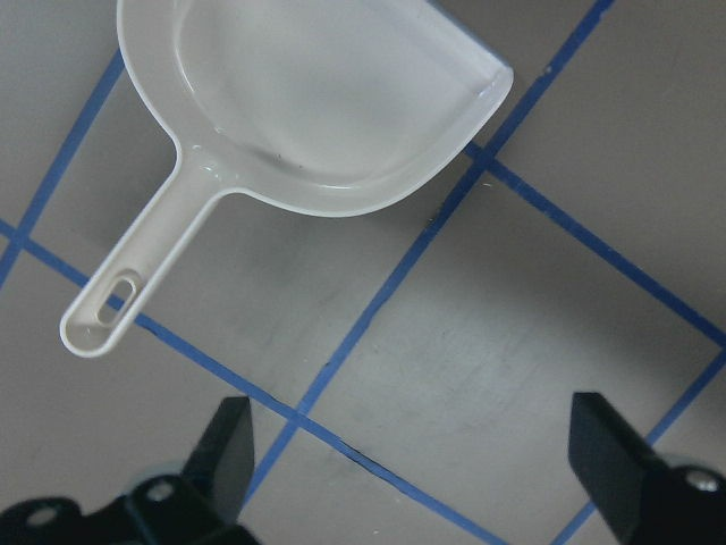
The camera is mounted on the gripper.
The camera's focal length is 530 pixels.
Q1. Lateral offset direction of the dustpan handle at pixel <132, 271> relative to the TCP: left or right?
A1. Hmm, left.

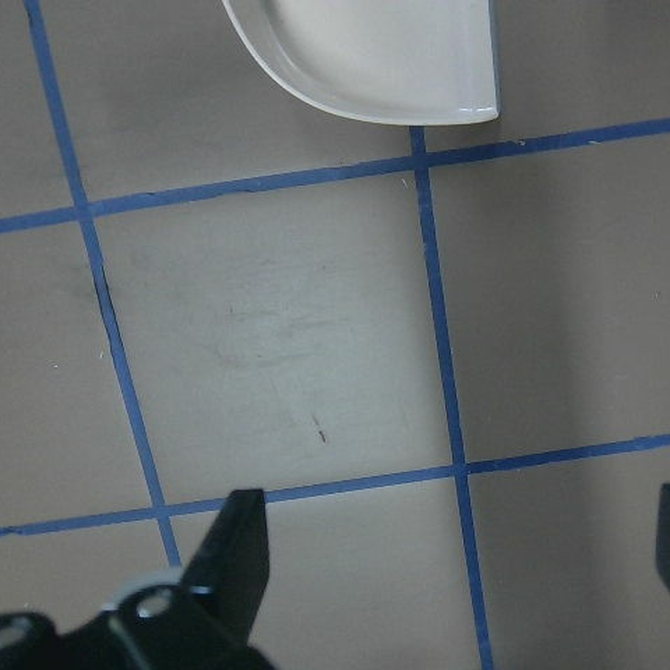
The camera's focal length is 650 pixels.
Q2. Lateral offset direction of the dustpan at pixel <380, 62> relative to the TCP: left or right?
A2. Hmm, left.

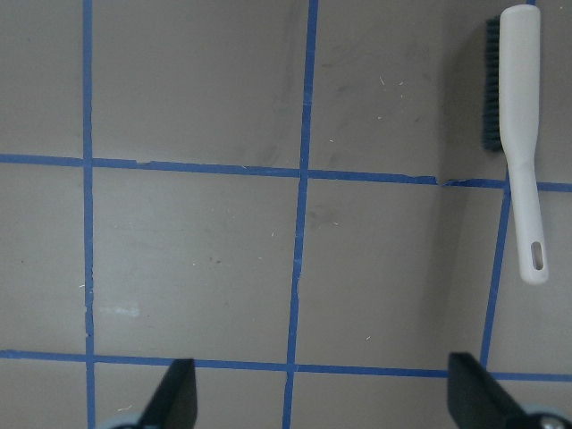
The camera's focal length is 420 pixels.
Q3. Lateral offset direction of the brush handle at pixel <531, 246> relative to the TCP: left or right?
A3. Hmm, right.

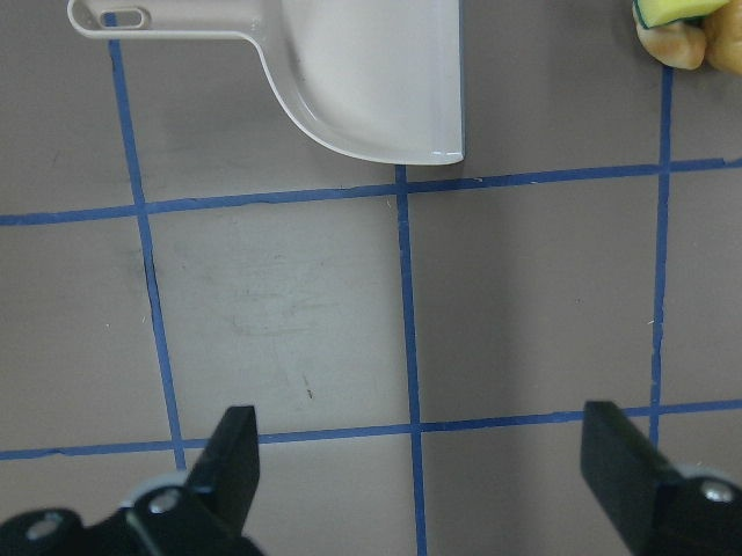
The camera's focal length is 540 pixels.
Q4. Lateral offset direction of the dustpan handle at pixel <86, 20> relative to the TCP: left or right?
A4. Hmm, left.

